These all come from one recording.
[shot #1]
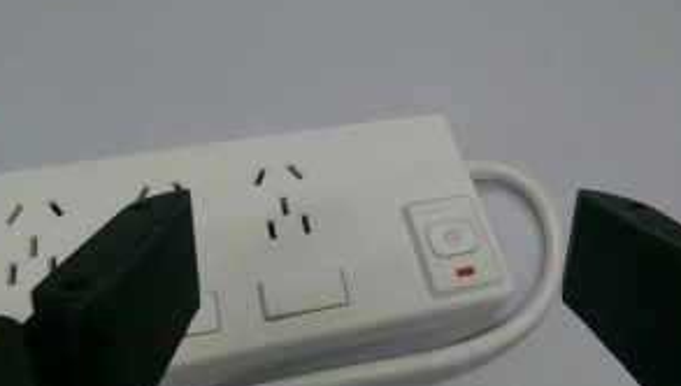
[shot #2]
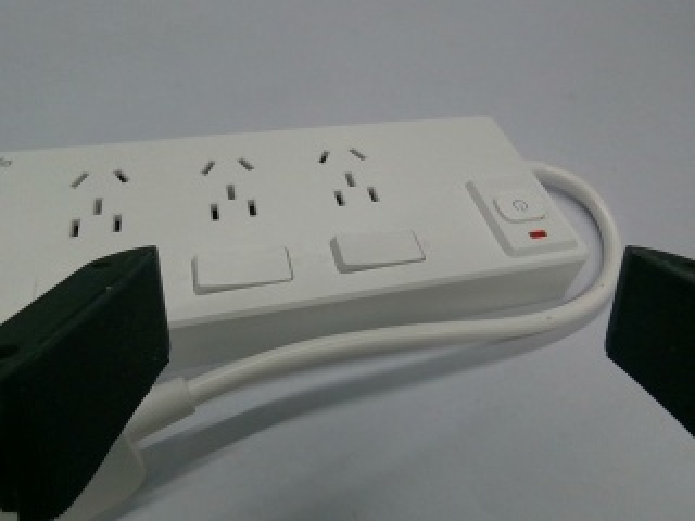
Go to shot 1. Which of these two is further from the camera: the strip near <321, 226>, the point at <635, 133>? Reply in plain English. The point at <635, 133> is further.
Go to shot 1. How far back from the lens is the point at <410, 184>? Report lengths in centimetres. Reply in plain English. 20.2cm or so.
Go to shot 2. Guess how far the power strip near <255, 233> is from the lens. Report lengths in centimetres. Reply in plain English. It's 15.9cm away.
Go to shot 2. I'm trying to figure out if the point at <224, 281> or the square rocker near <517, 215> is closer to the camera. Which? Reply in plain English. That's the point at <224, 281>.
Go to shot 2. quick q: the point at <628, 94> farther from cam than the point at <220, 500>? yes
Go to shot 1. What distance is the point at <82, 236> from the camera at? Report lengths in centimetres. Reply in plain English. 17.9cm from the camera.
